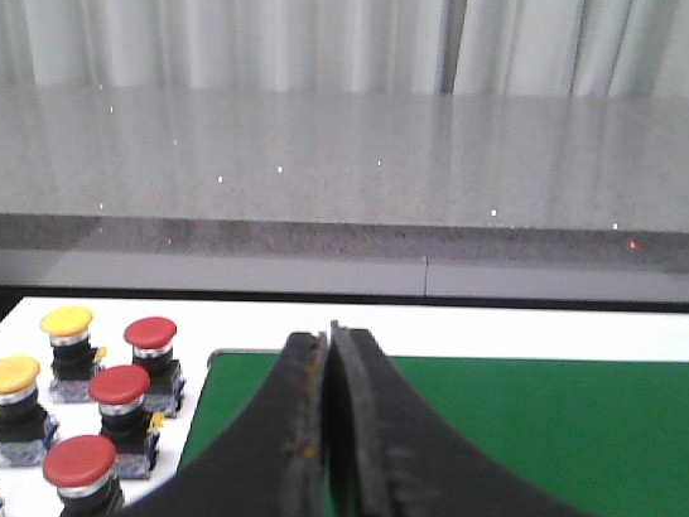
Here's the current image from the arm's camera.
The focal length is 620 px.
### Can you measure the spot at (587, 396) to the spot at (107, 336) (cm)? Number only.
41.2

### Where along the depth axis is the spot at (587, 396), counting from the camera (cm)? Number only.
41.7

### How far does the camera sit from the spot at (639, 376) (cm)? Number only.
43.7

